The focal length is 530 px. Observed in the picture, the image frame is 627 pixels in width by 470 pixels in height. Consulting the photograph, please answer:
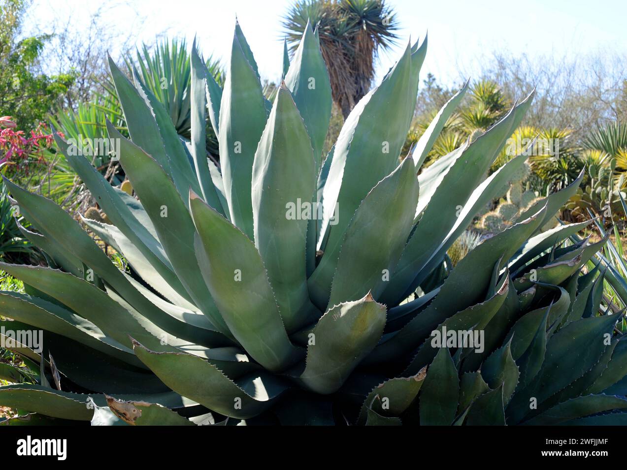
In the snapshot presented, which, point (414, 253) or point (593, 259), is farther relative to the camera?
point (593, 259)

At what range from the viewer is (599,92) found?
23890mm

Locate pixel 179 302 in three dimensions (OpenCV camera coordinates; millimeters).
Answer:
(-500, 253, 1988)

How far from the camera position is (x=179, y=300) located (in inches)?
78.2

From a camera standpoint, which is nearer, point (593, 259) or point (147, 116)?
point (147, 116)

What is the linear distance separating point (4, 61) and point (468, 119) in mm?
11892

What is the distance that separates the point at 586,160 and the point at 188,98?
9291 mm

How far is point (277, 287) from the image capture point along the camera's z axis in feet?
5.13

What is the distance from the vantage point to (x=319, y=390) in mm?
1523

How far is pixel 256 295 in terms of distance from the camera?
1.39m

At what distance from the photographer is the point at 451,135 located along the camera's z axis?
13563mm

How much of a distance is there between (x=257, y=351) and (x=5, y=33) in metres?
14.8

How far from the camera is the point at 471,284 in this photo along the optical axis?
1547 mm

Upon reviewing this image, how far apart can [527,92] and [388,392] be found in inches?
960

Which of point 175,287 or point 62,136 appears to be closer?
point 175,287

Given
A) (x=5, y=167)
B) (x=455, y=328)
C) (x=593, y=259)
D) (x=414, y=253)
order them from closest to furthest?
(x=455, y=328) → (x=414, y=253) → (x=593, y=259) → (x=5, y=167)

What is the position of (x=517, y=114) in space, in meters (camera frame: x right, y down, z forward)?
(0.69, -0.41, 1.80)

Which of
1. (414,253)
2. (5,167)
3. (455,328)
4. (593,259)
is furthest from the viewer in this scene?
(5,167)

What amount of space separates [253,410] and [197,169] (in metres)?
0.93

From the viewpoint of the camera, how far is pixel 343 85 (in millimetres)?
19003

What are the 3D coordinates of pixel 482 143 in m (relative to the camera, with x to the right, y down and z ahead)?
(0.52, -0.28, 1.64)

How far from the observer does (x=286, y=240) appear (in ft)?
4.94

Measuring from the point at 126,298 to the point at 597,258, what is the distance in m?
2.19
